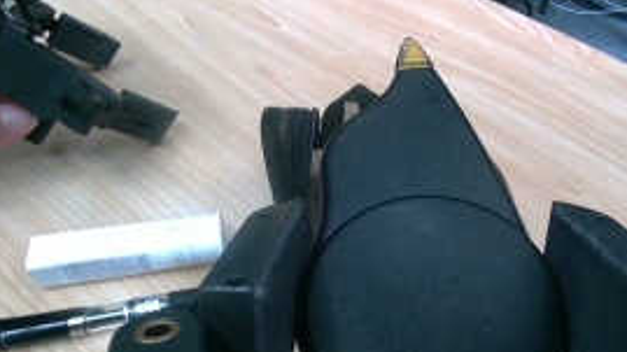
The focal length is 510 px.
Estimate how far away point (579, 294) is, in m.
0.088
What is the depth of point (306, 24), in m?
0.432
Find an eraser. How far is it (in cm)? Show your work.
Pixel: (78, 257)
Endpoints: (26, 263), (220, 239)
Apparent size = sqrt((220 - 26)^2 + (263 - 239)^2) = 195 px
Physical size: about 8.7 cm
Depth = focal length * physical size / apparent size = 510 * 8.7 / 195 = 22.8 cm
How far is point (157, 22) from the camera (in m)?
0.411
